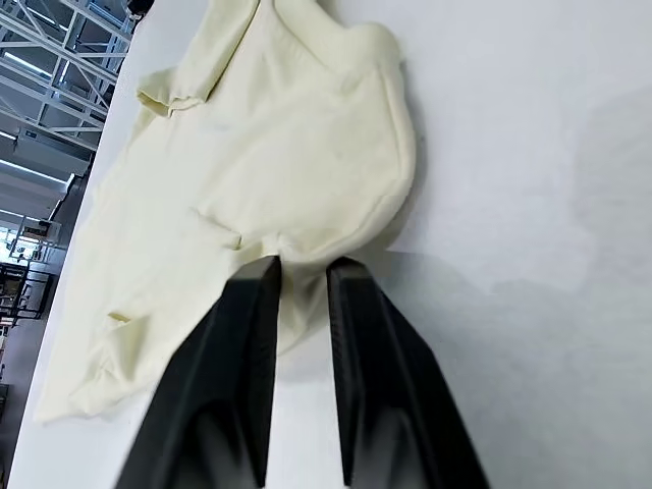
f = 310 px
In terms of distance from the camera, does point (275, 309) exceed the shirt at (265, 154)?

no

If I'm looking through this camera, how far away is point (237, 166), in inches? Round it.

about 7 inches

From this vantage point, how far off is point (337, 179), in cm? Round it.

about 11 centimeters

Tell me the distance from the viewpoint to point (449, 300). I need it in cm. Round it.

about 9 centimeters

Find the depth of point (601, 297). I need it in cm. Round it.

about 7 centimeters

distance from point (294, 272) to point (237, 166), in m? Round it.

about 0.11 meters

